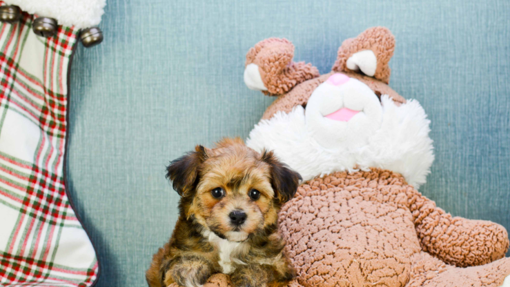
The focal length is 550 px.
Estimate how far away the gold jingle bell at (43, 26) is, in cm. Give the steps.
Endpoints: (32, 27), (57, 27)
Real size: about 9.9 cm
Apparent size = 57 - 32 = 25 px
Depth = focal length * real size / apparent size = 550 * 9.9 / 25 = 217.8 cm
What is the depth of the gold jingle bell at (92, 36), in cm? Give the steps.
Endpoints: (79, 39), (102, 33)
Real size: about 9.6 cm
Apparent size = sqrt((102 - 79)^2 + (39 - 33)^2) = 24 px
Depth = focal length * real size / apparent size = 550 * 9.6 / 24 = 220.0 cm
